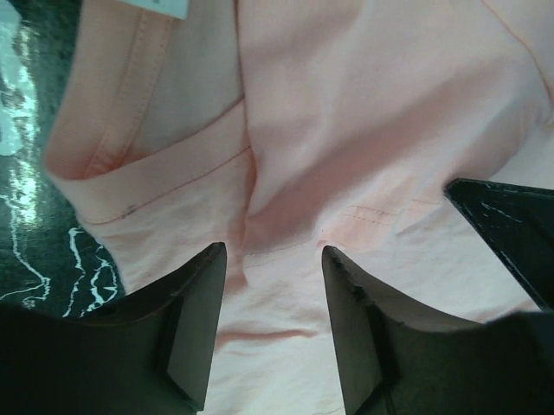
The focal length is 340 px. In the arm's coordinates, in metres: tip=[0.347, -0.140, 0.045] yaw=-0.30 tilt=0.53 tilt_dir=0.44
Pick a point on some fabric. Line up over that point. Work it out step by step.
Fabric: at (280, 130)
Going straight down, the gripper lands at: (253, 224)
Offset right in the image ~ 0.015 m
Offset up in the image ~ 0.046 m
Image right, in the arm's axes = (cos(yaw), sin(yaw)) = (cos(-0.30), sin(-0.30)) = (0.955, -0.296)
Image up, in the arm's axes = (-sin(yaw), cos(yaw)) = (0.296, 0.955)
Move = offset right * image right + offset up * image up = 0.015 * (0.955, -0.296) + 0.046 * (0.296, 0.955) = (0.028, 0.039) m
Goal = tip + move = (0.347, -0.140) + (0.028, 0.039) = (0.375, -0.101) m
Distance to move = sqrt(0.028**2 + 0.039**2) = 0.048 m
Lined up already (within 0.02 m)? 0.048 >= 0.02, so no
